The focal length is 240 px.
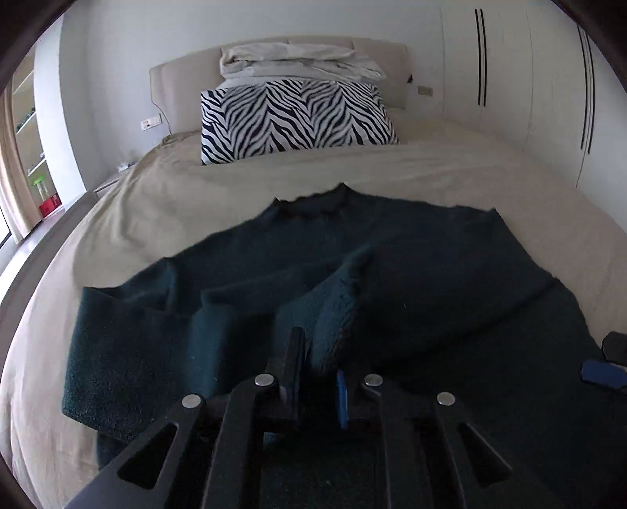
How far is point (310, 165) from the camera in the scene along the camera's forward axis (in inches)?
18.19

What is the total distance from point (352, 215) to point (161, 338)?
9.43 inches

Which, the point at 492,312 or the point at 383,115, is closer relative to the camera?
the point at 492,312

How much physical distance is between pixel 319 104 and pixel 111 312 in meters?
0.69

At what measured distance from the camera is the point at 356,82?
648mm

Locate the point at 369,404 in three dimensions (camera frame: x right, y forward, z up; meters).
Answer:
(0.019, 0.072, -0.046)

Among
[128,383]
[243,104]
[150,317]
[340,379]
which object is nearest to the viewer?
[340,379]

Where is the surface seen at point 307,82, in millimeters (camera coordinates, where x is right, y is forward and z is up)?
(-21, 568, 575)

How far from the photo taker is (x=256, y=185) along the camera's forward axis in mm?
399

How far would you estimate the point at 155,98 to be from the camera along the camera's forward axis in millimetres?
1049

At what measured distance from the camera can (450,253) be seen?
0.22m

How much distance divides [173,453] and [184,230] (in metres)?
0.32

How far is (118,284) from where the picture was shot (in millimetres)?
225

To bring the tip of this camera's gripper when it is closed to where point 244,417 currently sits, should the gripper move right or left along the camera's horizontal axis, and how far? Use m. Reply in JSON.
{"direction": "left", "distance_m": 0.020}

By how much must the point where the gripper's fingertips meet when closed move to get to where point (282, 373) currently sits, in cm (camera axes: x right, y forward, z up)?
(-1.2, -4.5, -0.4)

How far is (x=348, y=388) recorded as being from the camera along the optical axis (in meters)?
0.08

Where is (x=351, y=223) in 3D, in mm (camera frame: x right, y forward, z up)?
(42, 267, 53)

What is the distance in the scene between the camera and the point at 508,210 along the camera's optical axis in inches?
12.11

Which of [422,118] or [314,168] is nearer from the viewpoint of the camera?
[314,168]

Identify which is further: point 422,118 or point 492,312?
point 422,118

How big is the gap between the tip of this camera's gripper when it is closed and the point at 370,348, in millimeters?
50

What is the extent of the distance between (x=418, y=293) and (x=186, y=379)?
0.19m

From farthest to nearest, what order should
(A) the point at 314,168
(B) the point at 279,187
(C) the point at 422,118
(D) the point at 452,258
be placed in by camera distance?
(C) the point at 422,118
(A) the point at 314,168
(B) the point at 279,187
(D) the point at 452,258

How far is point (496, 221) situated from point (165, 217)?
0.50m

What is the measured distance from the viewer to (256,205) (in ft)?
1.11

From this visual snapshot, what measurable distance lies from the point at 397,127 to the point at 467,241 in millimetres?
791

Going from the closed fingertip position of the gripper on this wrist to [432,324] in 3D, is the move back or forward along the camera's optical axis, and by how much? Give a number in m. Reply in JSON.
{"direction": "forward", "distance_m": 0.032}
